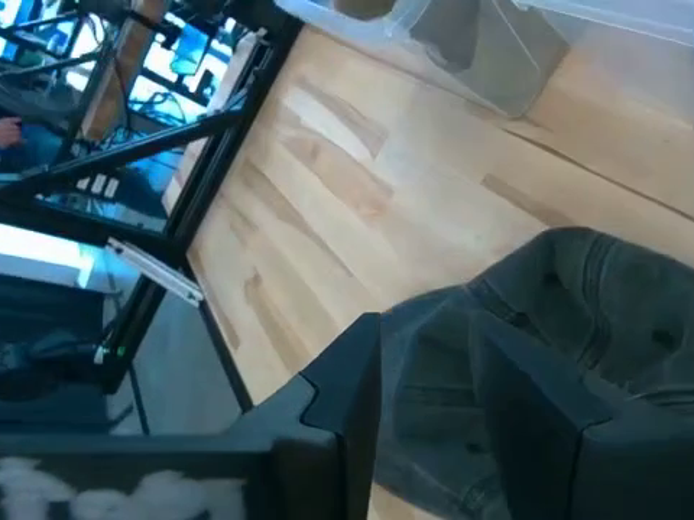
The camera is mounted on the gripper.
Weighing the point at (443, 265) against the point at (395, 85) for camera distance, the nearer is the point at (443, 265).
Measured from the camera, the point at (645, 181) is 266 mm away.
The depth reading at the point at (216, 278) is 647 mm.
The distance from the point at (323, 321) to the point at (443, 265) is 146 mm.
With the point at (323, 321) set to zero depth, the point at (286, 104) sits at 157 mm.
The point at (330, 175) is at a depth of 508 mm.
